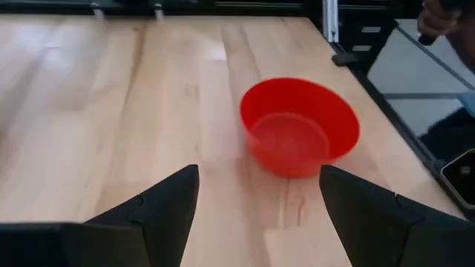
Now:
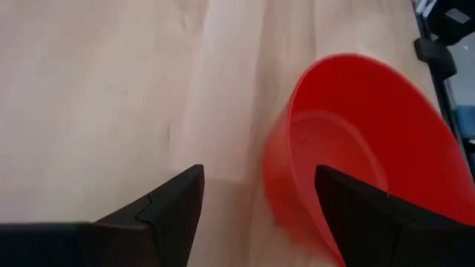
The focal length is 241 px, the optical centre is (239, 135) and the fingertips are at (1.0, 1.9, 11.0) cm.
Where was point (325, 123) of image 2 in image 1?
[280, 119]
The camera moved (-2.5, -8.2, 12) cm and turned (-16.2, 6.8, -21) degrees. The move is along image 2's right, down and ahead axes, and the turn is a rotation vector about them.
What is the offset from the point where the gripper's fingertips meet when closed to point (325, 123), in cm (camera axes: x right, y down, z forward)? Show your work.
Same point in image 1: (280, 119)
Lens distortion: small
Without the rotation = (280, 119) rotated by (16.2, -6.8, 21) degrees = (269, 61)
Shift in y = 61 − 123 = -62 px
Pixels from centre = 61 − 135 = -74 px
Depth = (focal length × move down − pixels from centre × move ahead) / shift = (241 × (-8.2) − (-74) × 12) / (-62) = (-1976.2 − (-888)) / (-62) = -1088.2 / (-62) = 17.6 cm
Right of the camera = (x − centre x) × depth / focal length = (325 − 239) × 17.6 / 241 = 6.3 cm
Down from the camera = (y − centre y) × depth / focal length = (123 − 135) × 17.6 / 241 = -0.9 cm
From the fingertips = (right, down, depth) − fingertips = (6.3, -0.9, 17.6) − (1.0, 1.9, 11.0) = (5.3, -2.8, 6.6) cm
Between the fingers? no
